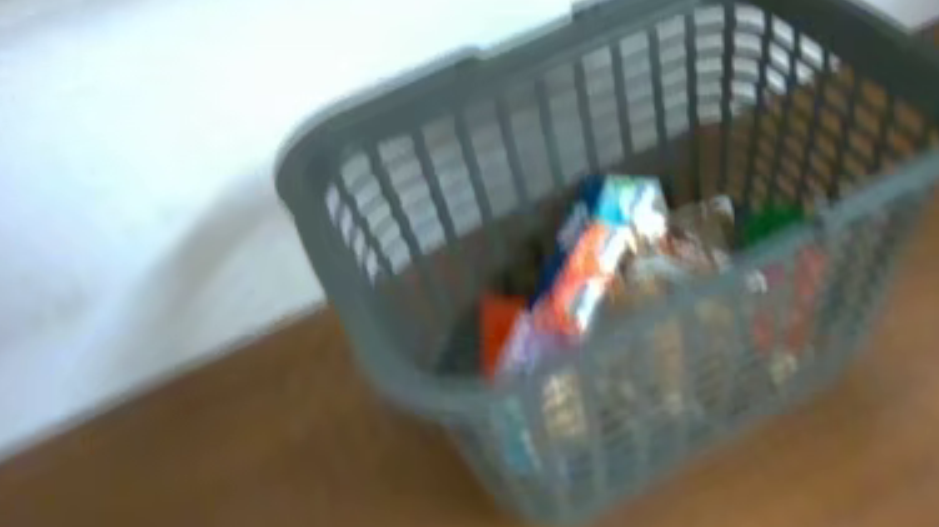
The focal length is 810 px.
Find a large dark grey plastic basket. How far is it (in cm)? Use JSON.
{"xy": [727, 81], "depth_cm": 72.8}
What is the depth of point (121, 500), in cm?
72.9
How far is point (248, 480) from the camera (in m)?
0.725
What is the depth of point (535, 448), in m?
0.504
